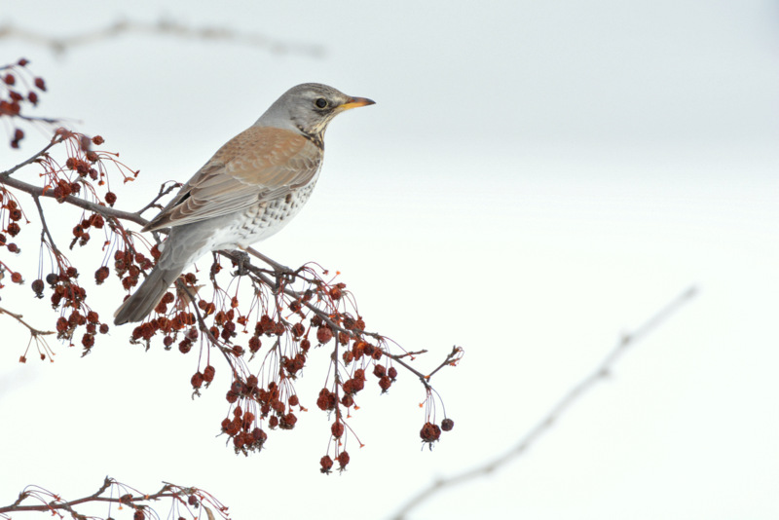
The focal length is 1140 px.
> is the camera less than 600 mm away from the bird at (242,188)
no
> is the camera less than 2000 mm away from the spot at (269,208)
yes
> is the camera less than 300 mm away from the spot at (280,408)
no
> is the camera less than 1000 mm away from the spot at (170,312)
yes
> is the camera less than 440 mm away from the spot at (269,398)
no
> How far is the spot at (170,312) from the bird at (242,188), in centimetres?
~13 cm
